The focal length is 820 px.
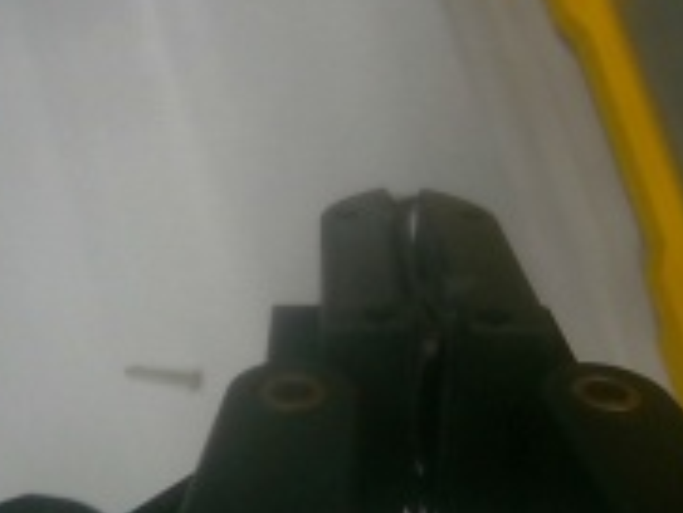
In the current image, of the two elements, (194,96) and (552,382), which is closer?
(552,382)

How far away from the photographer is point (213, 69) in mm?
289

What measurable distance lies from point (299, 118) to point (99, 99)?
0.232 feet

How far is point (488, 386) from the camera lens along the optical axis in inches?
3.13

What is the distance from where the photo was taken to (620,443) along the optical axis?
0.224 ft

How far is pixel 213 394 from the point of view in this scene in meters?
0.28

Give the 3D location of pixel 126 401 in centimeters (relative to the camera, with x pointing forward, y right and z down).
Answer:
(27.4, -7.2, 4.8)

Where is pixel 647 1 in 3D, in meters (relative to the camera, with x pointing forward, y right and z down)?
(0.256, 0.096, -0.080)

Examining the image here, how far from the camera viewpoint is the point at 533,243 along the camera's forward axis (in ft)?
0.95

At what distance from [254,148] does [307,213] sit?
0.03 meters

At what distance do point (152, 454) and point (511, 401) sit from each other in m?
0.21

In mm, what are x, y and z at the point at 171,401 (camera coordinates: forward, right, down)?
(275, -57, 48)

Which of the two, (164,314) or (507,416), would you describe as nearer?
(507,416)

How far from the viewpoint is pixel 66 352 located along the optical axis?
0.899 ft

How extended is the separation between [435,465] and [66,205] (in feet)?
0.74

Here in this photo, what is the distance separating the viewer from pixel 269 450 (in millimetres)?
66

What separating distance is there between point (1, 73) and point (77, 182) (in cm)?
4.8

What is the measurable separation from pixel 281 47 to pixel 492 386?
23.2cm

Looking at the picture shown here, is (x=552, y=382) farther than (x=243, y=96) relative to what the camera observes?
No

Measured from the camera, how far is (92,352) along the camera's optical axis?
275 millimetres

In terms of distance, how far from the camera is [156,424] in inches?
10.80
